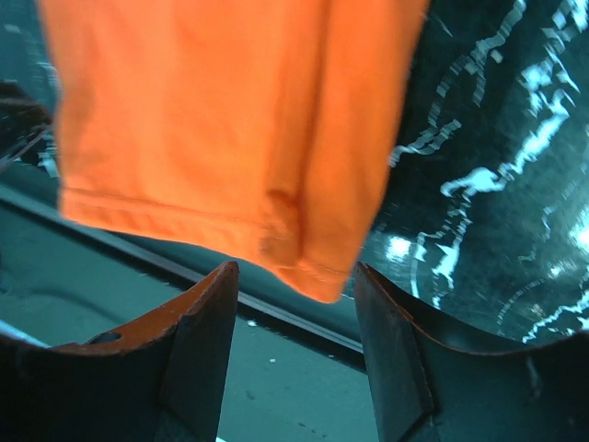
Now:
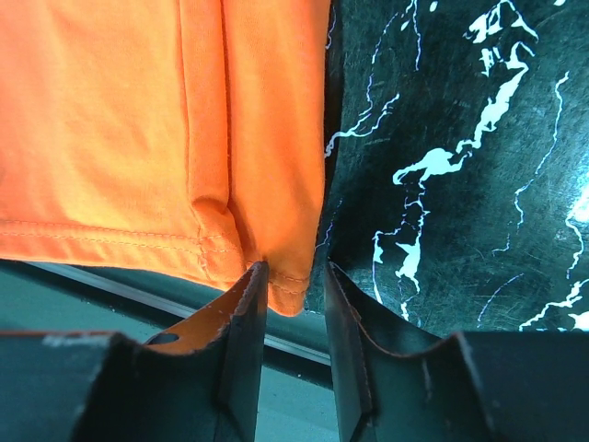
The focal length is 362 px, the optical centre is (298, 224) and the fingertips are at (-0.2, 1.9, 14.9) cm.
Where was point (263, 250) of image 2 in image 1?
[318, 240]
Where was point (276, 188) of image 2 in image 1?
[341, 189]
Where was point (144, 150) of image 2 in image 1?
[233, 145]
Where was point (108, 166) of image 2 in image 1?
[197, 155]
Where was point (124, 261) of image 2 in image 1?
[193, 237]
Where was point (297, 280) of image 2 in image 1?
[338, 272]
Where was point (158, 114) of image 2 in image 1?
[252, 117]
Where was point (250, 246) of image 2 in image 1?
[307, 236]
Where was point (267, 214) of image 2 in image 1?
[328, 210]
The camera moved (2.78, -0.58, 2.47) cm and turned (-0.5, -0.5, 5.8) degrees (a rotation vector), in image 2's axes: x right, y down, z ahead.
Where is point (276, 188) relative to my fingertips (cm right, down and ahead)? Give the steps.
In image 1: (341, 189)
Lens distortion: small
With the camera's turn undone = (341, 189) rotated by (0.5, 0.5, -5.8) degrees = (340, 181)
Parallax in x = 340 - 276 = 64 px
Pixels from centre = 340 - 298 = 42 px
Depth = (focal length × move right - pixels from centre × move ahead) / parallax = (362 × 2.78 - 42 × 2.47) / 64 = (1006.36 - 103.74) / 64 = 902.62 / 64 = 14.1 cm
Right of the camera = (x - centre x) × depth / focal length = (276 - 298) × 14.1 / 362 = -0.9 cm
Down from the camera = (y - centre y) × depth / focal length = (188 - 224) × 14.1 / 362 = -1.4 cm
From the fingertips = (right, down, depth) - fingertips = (-0.9, -1.4, 14.1) - (-0.2, 1.9, 14.9) = (-0.7, -3.3, -0.8) cm
Between the fingers? no
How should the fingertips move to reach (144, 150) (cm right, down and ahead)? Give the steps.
In image 1: (233, 145)
Lens distortion: small
With the camera's turn undone = (233, 145) rotated by (0.5, 0.5, -5.8) degrees = (228, 149)
Parallax in x = 228 - 144 = 84 px
Pixels from centre = 228 - 298 = -70 px
Depth = (focal length × move right - pixels from centre × move ahead) / parallax = (362 × 2.78 - (-70) × 2.47) / 84 = (1006.36 - (-172.9)) / 84 = 1179.26 / 84 = 14.0 cm
Right of the camera = (x - centre x) × depth / focal length = (144 - 298) × 14.0 / 362 = -6.0 cm
Down from the camera = (y - centre y) × depth / focal length = (150 - 224) × 14.0 / 362 = -2.9 cm
From the fingertips = (right, down, depth) - fingertips = (-6.0, -2.9, 14.0) - (-0.2, 1.9, 14.9) = (-5.8, -4.8, -0.9) cm
Between the fingers? no
